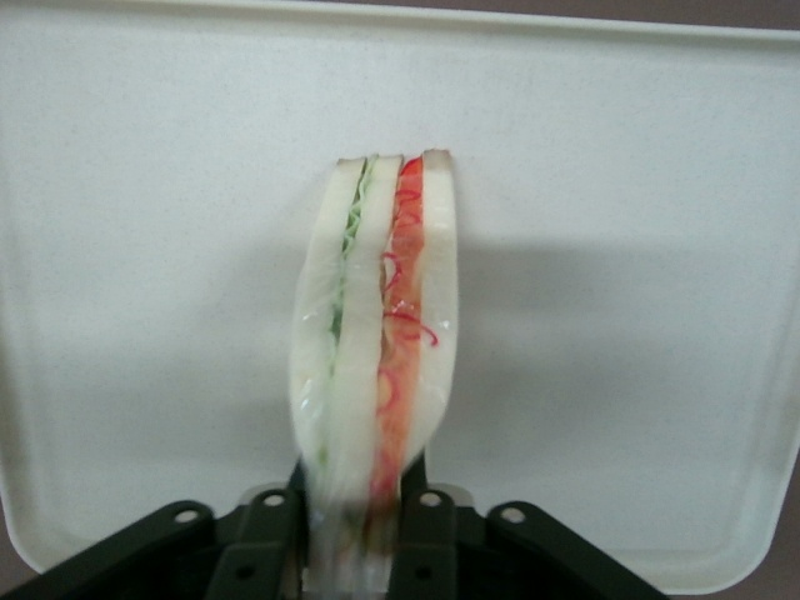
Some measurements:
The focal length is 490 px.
(1) What's the left-right and up-down distance between where the gripper is pointing and the sandwich @ (375,336)? Use cm. Reply in plain English.
Solution: Move 0 centimeters to the right and 5 centimeters up.
(2) What's the left-right and up-down distance between where the gripper is pointing and the tray @ (624,249)? Use cm. Reply in plain English.
Solution: Move 11 centimeters to the right and 7 centimeters up.
(3) how far do the fingers have to go forward to get to the tray @ (624,249)
Use cm. Reply in plain English.
Solution: Looks like 6 centimeters.
